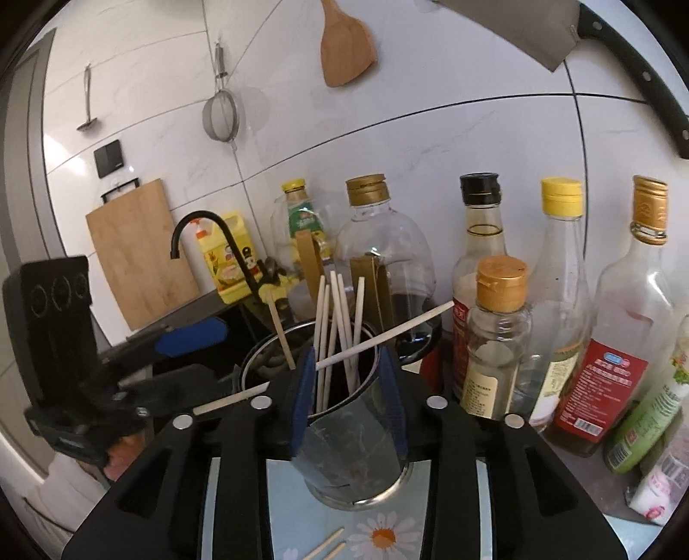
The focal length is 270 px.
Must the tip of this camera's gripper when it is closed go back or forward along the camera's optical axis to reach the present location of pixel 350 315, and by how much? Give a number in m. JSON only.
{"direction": "forward", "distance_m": 0.075}

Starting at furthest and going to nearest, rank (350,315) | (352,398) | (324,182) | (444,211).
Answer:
(324,182) → (444,211) → (350,315) → (352,398)

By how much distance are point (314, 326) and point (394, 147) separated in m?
0.212

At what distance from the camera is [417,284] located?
223mm

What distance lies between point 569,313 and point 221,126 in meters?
0.746

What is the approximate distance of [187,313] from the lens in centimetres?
67.1

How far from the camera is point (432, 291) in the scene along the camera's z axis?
23.6 cm

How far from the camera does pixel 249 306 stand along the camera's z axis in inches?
26.16

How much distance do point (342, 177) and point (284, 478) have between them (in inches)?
15.72

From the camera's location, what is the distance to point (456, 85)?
0.172m

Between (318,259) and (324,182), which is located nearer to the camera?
(318,259)

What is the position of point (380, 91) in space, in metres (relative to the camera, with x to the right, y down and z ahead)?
(0.040, -0.218, 0.237)

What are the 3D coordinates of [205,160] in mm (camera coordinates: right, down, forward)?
(-402, -363, 630)

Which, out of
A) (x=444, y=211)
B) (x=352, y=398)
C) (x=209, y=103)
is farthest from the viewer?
(x=209, y=103)

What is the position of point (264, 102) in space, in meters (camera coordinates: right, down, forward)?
(-0.160, -0.369, 0.423)

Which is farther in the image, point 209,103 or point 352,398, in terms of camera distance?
point 209,103

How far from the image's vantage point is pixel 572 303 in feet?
0.436

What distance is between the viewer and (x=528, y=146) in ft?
0.508

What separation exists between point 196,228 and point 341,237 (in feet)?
1.953

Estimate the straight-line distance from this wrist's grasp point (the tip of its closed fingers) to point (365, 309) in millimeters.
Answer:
86

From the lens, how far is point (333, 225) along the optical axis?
431mm

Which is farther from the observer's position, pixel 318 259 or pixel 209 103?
pixel 209 103

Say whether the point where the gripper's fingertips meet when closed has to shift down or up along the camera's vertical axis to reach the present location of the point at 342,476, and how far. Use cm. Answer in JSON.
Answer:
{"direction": "down", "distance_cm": 10.2}

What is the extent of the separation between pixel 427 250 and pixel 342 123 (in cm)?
21.5

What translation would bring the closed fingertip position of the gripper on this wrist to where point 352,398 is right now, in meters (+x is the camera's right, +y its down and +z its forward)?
(0.003, 0.024, 0.005)

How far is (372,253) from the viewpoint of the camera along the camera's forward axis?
208 mm

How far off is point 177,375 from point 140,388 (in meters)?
0.023
